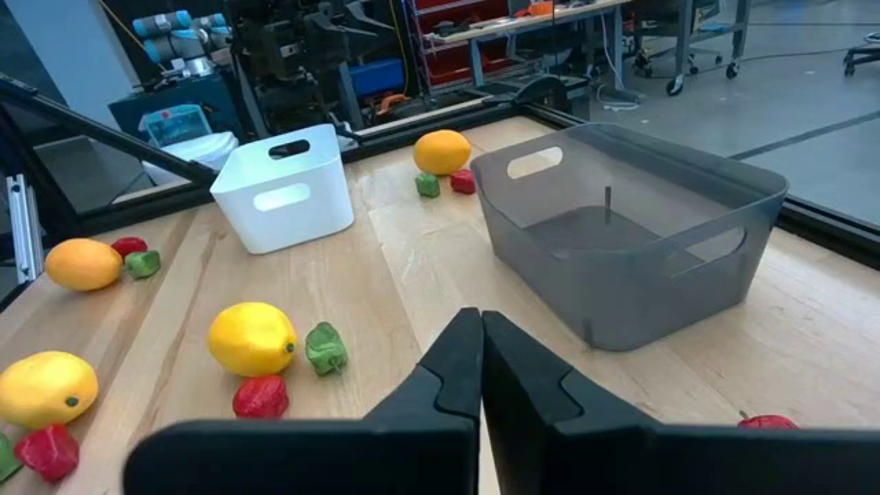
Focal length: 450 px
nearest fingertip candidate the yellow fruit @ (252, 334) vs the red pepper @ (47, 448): The yellow fruit.
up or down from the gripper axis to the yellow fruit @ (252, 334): Down.
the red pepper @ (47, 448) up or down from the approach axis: Down.
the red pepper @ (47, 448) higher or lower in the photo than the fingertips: Lower.
